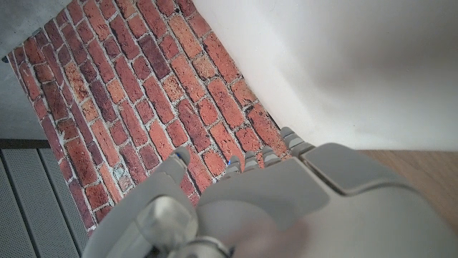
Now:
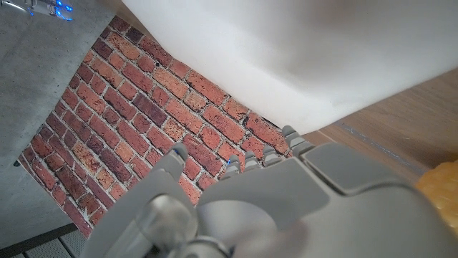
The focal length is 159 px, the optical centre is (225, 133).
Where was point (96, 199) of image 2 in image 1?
[76, 127]
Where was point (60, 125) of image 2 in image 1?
[57, 36]
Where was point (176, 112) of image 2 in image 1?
[181, 71]
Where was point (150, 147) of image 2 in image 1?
[143, 96]
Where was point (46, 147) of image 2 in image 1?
[38, 54]
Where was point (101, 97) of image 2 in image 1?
[108, 22]
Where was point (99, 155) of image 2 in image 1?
[89, 84]
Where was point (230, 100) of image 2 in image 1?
[240, 81]
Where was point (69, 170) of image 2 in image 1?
[57, 87]
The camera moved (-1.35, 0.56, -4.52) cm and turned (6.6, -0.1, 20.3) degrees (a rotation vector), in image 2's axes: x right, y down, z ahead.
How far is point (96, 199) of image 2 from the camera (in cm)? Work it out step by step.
Same point in image 1: (76, 127)
Lens distortion: small, but non-square pixels can throw off triangulation
Depth: about 69.7 cm
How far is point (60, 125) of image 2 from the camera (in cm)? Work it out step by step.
Same point in image 1: (57, 36)
Lens distortion: small, but non-square pixels can throw off triangulation
Depth: about 78.2 cm
